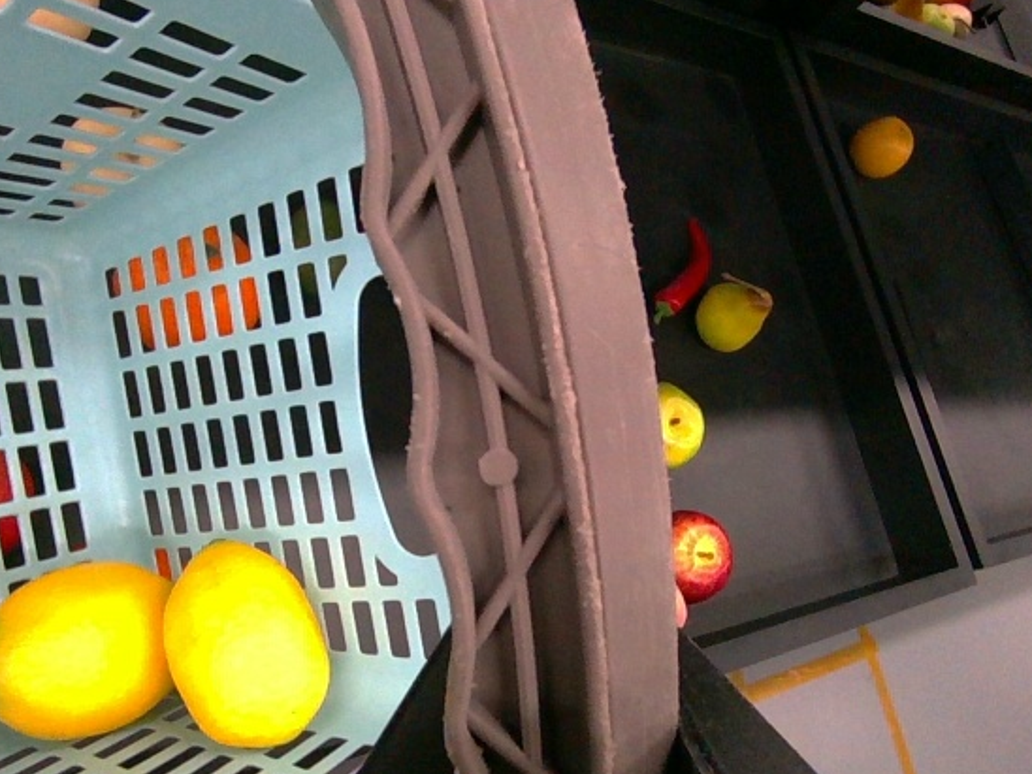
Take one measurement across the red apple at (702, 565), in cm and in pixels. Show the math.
Physical size ≈ 7.3 cm
Opposite edges: (702, 515), (702, 599)
Size in the image = 599 - 515 = 84 px
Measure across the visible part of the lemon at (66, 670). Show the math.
Physical size ≈ 6.2 cm
Opposite edges: (66, 567), (66, 739)
Size in the image = 739 - 567 = 172 px
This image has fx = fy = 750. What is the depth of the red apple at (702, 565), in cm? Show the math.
Depth = focal length × physical size / size in the image = 750 × 7.3 / 84 = 65.2 cm
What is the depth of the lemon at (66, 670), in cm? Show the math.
Depth = focal length × physical size / size in the image = 750 × 6.2 / 172 = 27.0 cm
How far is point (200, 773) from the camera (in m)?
0.262
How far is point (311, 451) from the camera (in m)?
0.308
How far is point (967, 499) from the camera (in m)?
0.854
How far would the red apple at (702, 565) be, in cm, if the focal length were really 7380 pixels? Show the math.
Depth = focal length × physical size / size in the image = 7380 × 7.3 / 84 = 641.4 cm
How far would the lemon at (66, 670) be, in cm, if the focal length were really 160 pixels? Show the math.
Depth = focal length × physical size / size in the image = 160 × 6.2 / 172 = 5.8 cm
